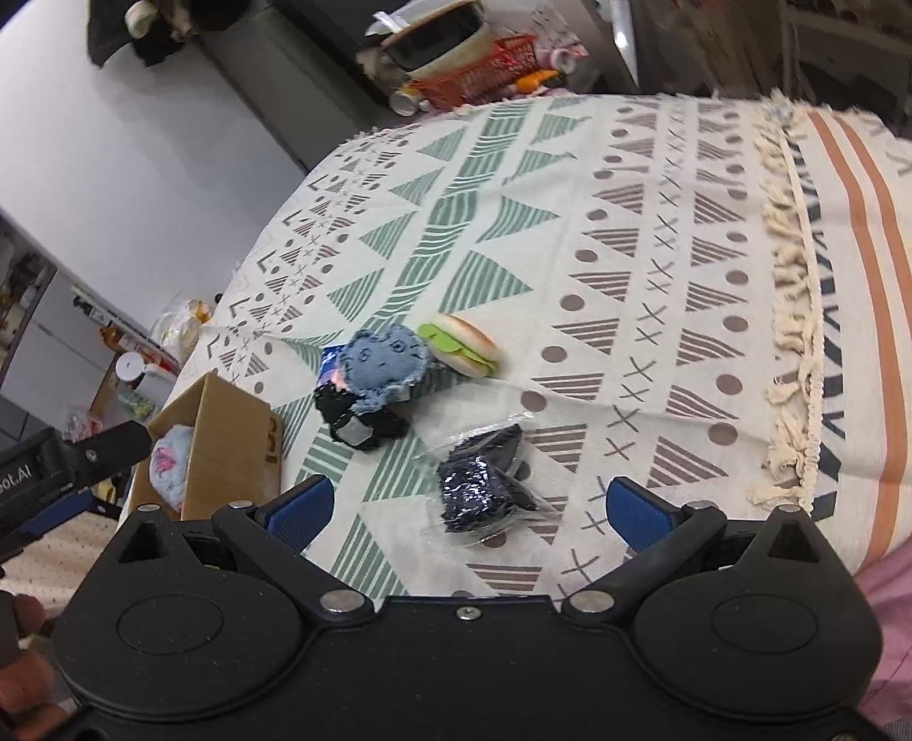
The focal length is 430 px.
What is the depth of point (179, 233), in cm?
119.8
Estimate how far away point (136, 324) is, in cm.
114.5
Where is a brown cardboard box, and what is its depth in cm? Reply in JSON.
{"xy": [235, 451], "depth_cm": 31.7}
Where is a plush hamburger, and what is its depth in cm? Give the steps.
Position in the image: (463, 348)
Endpoints: (424, 323), (497, 368)
Apparent span = √((497 − 424)² + (368 − 323)²) = 86 px
Physical span ≈ 5.8 cm
Depth = focal length × physical span ÷ apparent span = 430 × 5.8 ÷ 86 = 29.0 cm
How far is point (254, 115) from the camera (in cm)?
130.7
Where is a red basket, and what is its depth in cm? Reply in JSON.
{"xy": [476, 83], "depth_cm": 52.6}
